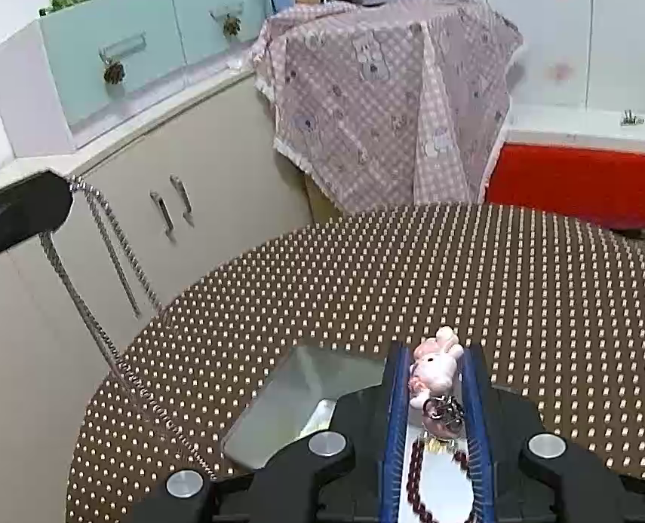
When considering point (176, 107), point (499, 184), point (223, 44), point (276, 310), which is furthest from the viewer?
point (499, 184)

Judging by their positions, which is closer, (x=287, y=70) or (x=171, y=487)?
(x=171, y=487)

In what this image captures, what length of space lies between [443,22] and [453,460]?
1.079 m

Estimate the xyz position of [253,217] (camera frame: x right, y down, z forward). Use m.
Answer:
(-0.189, -0.118, 1.263)

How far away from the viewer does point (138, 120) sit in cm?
94.9

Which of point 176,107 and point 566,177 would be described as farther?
point 566,177

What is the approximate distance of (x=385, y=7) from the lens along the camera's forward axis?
50.59 inches

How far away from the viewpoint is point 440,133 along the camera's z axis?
1.036 meters

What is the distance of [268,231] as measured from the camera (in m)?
1.324

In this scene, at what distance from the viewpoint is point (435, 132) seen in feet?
3.408

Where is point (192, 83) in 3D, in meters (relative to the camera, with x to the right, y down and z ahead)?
(-0.353, -0.446, 1.113)

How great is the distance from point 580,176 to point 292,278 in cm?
124.0

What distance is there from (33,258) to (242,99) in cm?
66.5

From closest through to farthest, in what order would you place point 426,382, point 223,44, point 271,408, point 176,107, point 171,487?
point 171,487, point 426,382, point 271,408, point 176,107, point 223,44

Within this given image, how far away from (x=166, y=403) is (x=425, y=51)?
3.068ft

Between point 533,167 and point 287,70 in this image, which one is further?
point 533,167

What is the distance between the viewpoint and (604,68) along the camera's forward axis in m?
1.365

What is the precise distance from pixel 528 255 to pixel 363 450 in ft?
1.255

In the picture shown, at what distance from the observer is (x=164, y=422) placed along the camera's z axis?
0.352 meters

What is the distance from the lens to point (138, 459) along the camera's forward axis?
327 mm

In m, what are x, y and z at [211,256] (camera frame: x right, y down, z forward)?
(-0.277, -0.010, 1.136)

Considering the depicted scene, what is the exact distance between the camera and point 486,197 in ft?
4.988

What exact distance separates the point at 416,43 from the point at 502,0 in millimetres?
740
